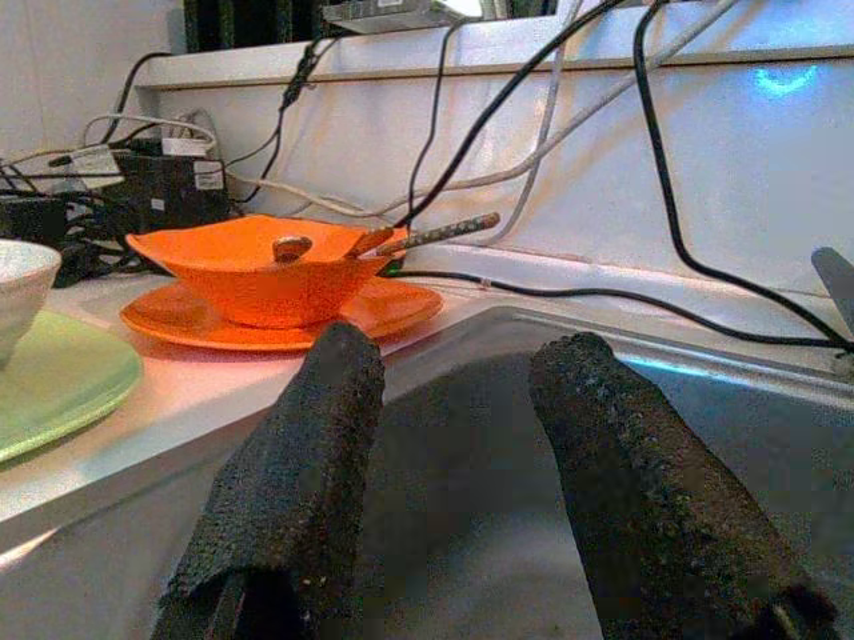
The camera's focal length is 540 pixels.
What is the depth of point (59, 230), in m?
0.512
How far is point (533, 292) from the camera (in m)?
0.490
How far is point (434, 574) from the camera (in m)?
0.350
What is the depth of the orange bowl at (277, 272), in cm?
34.2
